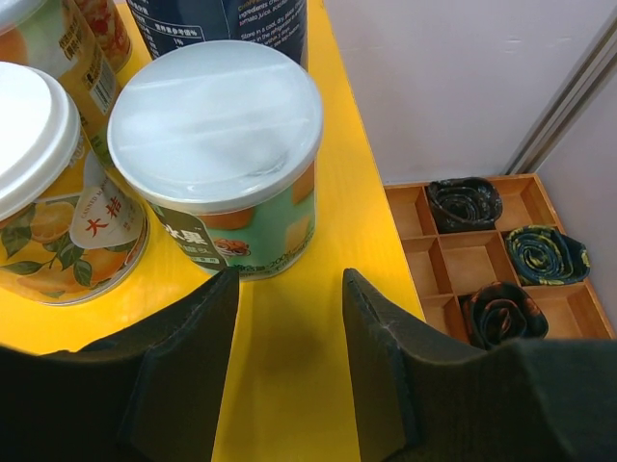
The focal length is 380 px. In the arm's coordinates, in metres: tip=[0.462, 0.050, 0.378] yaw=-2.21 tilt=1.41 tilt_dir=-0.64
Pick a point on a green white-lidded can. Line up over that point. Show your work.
Green white-lidded can: at (217, 124)
Where the gripper would land: (289, 277)
Offset right in the picture ≈ -0.018 m
Offset up in the picture ≈ 0.023 m
Picture right, in the arm's axes = (cos(yaw), sin(yaw)) = (cos(-2.21), sin(-2.21)) = (-0.597, -0.803)
Picture up, in the arm's axes = (-sin(yaw), cos(yaw)) = (0.803, -0.597)
Move = offset right × picture right + offset up × picture up = -0.018 × (-0.597, -0.803) + 0.023 × (0.803, -0.597) = (0.029, 0.001) m
Goal = tip + move = (0.462, 0.050) + (0.029, 0.001) = (0.491, 0.051) m
Length of the move = √(0.029² + 0.001²) = 0.029 m
Lined up before moving (within 0.02 m)? 0.029 ≥ 0.02, so no
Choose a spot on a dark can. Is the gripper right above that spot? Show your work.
Dark can: at (172, 24)
Where the gripper would land: (289, 277)
Offset right in the picture ≈ -0.039 m
Offset up in the picture ≈ 0.067 m
Picture right, in the arm's axes = (cos(yaw), sin(yaw)) = (cos(-2.21), sin(-2.21)) = (-0.597, -0.803)
Picture up, in the arm's axes = (-sin(yaw), cos(yaw)) = (0.803, -0.597)
Move = offset right × picture right + offset up × picture up = -0.039 × (-0.597, -0.803) + 0.067 × (0.803, -0.597) = (0.077, -0.009) m
Goal = tip + move = (0.462, 0.050) + (0.077, -0.009) = (0.539, 0.041) m
Length of the move = √(0.077² + (-0.009)²) = 0.078 m
Lined up (within 0.02 m)? 0.078 ≥ 0.02, so no
